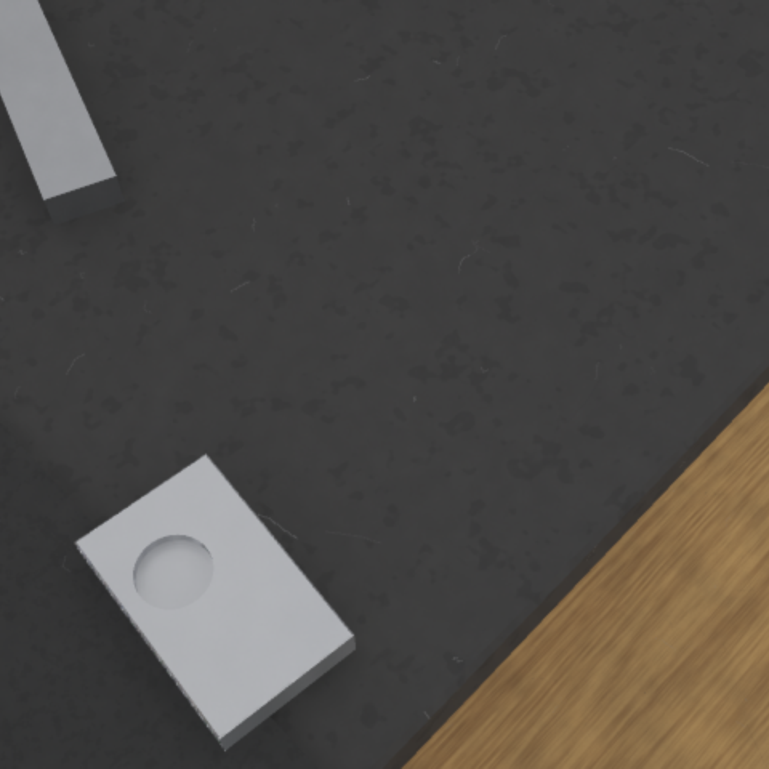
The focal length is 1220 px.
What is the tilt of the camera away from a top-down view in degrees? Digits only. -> 30
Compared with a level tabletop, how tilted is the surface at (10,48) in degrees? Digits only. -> 0
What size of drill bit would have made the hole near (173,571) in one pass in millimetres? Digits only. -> 21
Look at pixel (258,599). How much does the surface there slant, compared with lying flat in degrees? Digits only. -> 0
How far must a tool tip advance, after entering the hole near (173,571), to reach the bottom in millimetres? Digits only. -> 4
